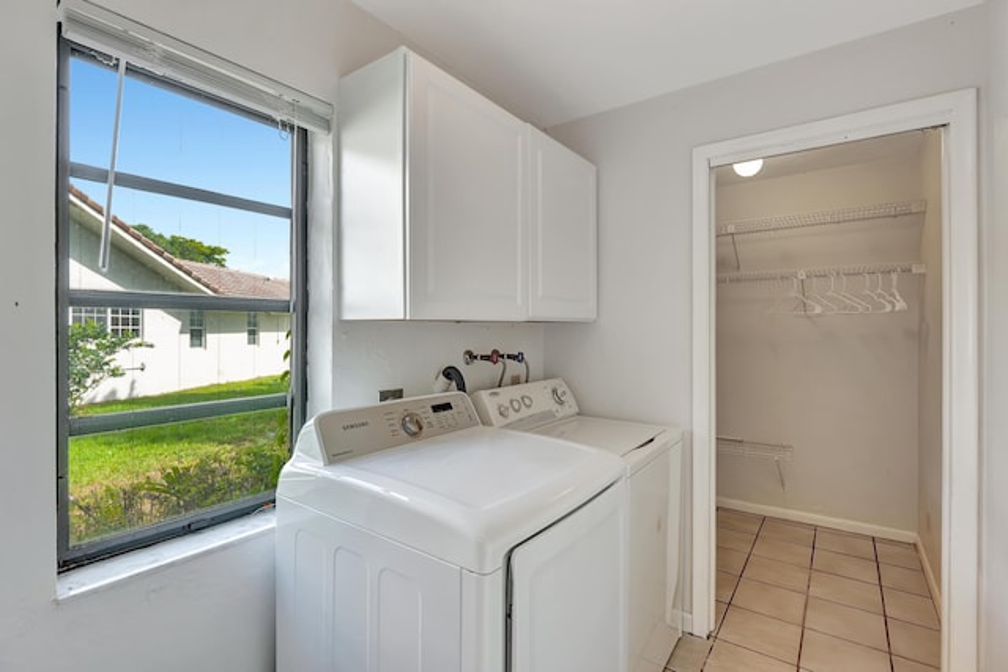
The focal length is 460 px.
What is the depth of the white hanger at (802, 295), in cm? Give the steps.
Opposite edges: (804, 271), (804, 314)
Actual size ≈ 27.8 cm
Apparent size = 314 - 271 = 43 px
Depth = focal length · actual size / apparent size = 460 · 27.8 / 43 = 297.4 cm
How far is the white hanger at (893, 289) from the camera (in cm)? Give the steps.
Opposite edges: (891, 271), (902, 311)
Actual size ≈ 23.0 cm
Apparent size = √((902 - 891)² + (311 - 271)²) = 41 px
Depth = focal length · actual size / apparent size = 460 · 23.0 / 41 = 258.0 cm
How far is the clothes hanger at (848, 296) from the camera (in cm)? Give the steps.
Opposite edges: (832, 274), (866, 313)
Actual size ≈ 32.3 cm
Apparent size = √((866 - 832)² + (313 - 274)²) = 52 px
Depth = focal length · actual size / apparent size = 460 · 32.3 / 52 = 285.7 cm
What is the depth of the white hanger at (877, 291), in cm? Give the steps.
Opposite edges: (868, 273), (884, 312)
Actual size ≈ 24.9 cm
Apparent size = √((884 - 868)² + (312 - 273)²) = 42 px
Depth = focal length · actual size / apparent size = 460 · 24.9 / 42 = 272.7 cm
